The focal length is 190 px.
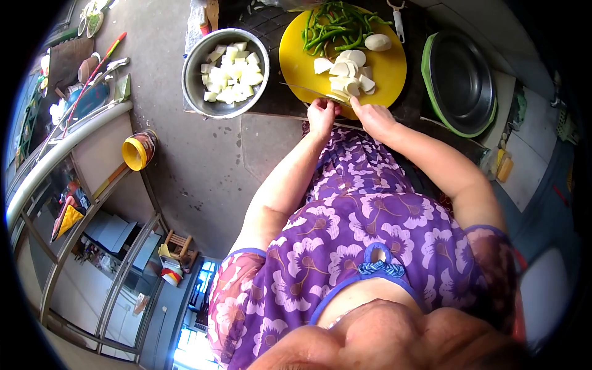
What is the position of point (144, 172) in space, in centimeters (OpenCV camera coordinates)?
(-174.2, -18.7, 163.3)

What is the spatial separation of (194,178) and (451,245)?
1992 millimetres

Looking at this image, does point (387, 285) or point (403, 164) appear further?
point (403, 164)

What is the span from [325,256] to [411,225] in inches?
4.21

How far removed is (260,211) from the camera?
35.1 cm

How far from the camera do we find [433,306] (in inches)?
4.90

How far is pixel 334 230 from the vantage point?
22.1 centimetres

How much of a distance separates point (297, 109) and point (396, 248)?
0.444m

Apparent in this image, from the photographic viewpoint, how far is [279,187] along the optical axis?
37.6 cm

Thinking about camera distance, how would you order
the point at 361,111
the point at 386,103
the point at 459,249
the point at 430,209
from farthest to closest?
1. the point at 386,103
2. the point at 361,111
3. the point at 430,209
4. the point at 459,249

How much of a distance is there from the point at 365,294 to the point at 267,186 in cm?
27.3

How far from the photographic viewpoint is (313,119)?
419 millimetres

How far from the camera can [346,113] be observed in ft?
1.540

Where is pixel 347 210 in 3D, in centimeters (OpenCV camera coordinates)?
(6.2, 2.7, 23.1)

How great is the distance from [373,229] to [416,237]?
0.054 meters

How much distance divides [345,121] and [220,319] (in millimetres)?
534

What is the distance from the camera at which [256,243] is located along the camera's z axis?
0.254m

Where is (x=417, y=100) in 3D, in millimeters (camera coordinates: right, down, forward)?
(379, -281, 464)

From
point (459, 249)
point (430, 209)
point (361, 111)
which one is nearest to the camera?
point (459, 249)

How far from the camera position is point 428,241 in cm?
16.6

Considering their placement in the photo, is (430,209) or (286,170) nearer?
(430,209)

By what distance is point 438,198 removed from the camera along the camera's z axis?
0.307m

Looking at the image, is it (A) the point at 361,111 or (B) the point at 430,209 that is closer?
(B) the point at 430,209
